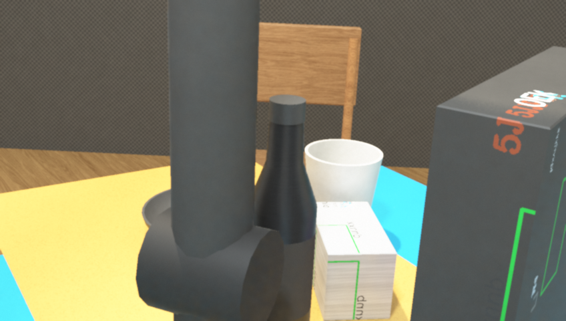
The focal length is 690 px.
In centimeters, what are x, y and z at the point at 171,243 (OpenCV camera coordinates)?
(-8.0, 6.0, 50.0)

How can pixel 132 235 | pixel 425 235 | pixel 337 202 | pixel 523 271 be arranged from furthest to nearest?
pixel 132 235
pixel 337 202
pixel 425 235
pixel 523 271

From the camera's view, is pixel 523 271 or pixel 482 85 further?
pixel 482 85

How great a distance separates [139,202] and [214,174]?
0.48 meters

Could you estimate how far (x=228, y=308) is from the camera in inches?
18.97

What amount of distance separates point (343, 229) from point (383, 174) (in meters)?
0.37

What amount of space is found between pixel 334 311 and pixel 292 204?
159 millimetres

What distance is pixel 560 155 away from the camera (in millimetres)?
324

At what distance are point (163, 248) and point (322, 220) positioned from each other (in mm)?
253

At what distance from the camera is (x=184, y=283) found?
491 millimetres

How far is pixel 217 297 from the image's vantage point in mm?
483

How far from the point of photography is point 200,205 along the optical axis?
475 millimetres

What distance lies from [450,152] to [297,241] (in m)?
0.27

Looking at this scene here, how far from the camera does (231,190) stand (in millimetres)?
475

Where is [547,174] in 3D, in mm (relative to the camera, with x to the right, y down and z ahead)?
(119, 6, 310)

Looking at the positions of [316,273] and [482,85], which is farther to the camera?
[316,273]

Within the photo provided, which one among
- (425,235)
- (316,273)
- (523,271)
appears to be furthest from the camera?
(316,273)

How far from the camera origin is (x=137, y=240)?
817mm

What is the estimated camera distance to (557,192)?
1.117ft

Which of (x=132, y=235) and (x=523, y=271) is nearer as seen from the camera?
(x=523, y=271)

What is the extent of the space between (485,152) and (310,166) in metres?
0.48

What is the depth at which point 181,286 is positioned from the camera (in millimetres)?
493

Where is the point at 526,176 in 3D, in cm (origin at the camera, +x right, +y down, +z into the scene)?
(10.7, 0.7, 30.5)
